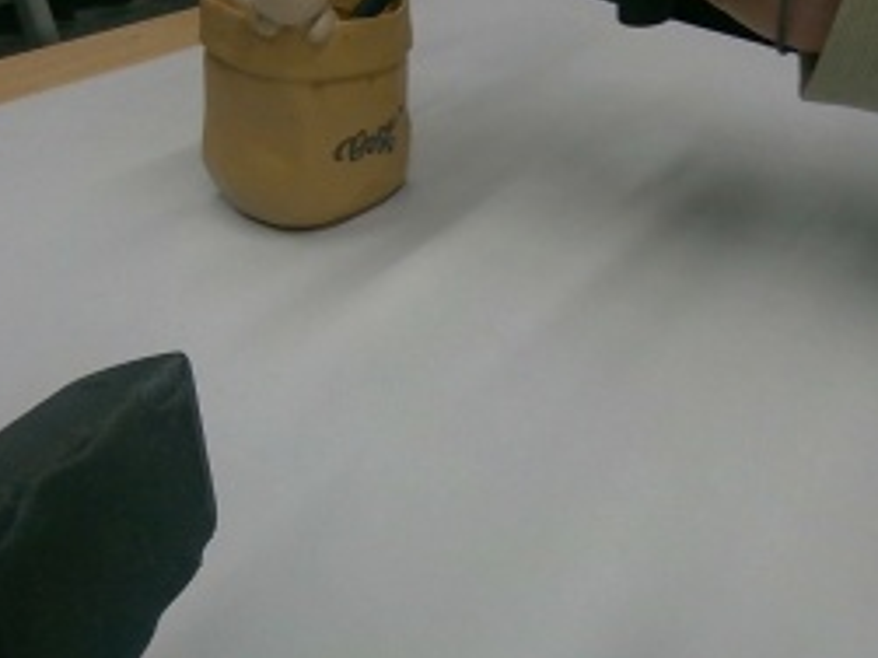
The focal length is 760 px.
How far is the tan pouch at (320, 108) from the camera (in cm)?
28.3
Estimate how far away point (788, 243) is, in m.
0.345
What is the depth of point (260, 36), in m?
0.256
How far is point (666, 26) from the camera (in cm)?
55.0
